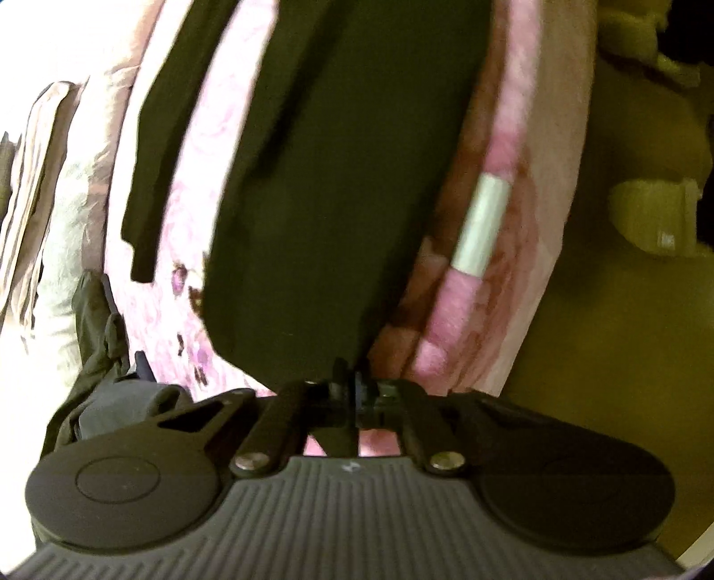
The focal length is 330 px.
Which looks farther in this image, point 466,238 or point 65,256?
point 65,256

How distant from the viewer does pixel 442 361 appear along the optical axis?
15.9 cm

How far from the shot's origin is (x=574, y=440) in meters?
0.061

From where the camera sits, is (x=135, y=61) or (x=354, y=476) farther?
(x=135, y=61)

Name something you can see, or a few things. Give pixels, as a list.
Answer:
- yellowish floor (603, 357)

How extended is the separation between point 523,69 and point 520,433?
0.154m

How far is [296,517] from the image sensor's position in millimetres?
48

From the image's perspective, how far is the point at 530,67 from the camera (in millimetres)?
115

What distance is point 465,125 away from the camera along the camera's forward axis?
0.137 metres

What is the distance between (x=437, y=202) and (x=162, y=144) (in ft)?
1.125

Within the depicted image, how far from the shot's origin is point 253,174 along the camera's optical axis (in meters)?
0.213

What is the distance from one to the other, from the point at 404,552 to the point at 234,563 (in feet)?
0.086

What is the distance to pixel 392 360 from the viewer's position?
169 millimetres

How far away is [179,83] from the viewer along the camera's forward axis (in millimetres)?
300

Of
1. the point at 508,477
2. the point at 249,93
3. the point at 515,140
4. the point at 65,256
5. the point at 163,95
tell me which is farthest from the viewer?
the point at 65,256

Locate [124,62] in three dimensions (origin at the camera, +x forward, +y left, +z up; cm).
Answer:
(47.0, 50.9, 52.6)

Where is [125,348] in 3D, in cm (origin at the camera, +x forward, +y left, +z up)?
(52.4, 43.2, -9.2)

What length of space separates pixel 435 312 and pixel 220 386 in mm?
212
